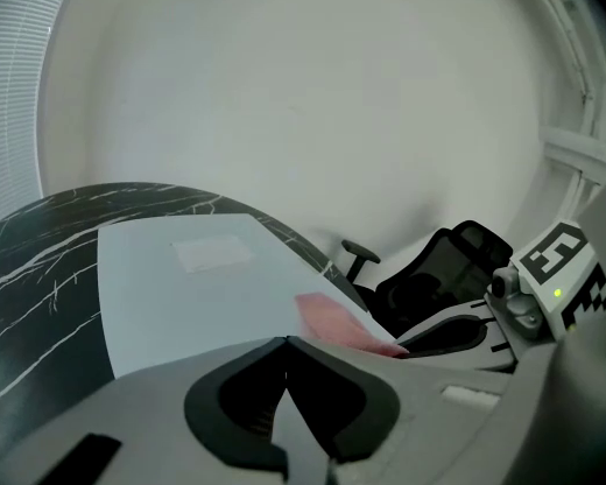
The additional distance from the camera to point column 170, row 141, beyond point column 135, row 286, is 490 mm.
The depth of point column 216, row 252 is 194 mm.
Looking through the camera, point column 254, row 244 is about 243 mm away.
